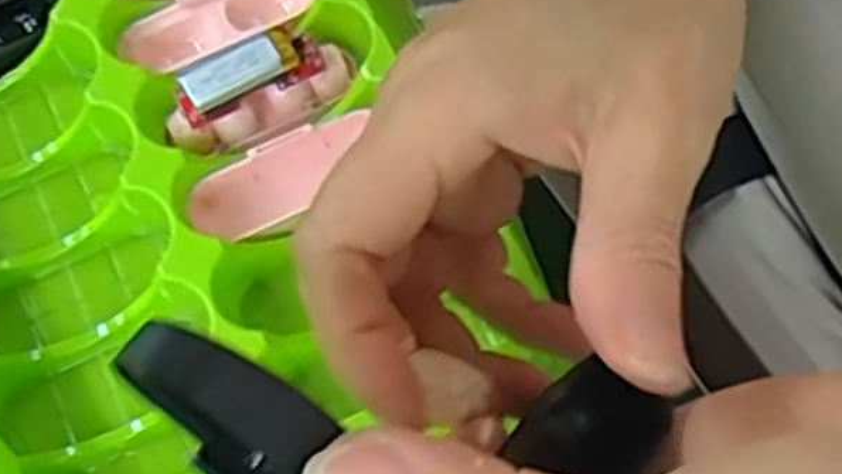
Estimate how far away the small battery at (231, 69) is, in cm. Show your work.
Endpoints: (177, 101), (301, 44)
Actual size ≈ 4.0 cm
Apparent size = √((301 − 177)² + (101 − 44)²) = 136 px
Focal length ≈ 1040 px
Depth = focal length × actual size ÷ apparent size = 1040 × 4.0 ÷ 136 = 30.6 cm
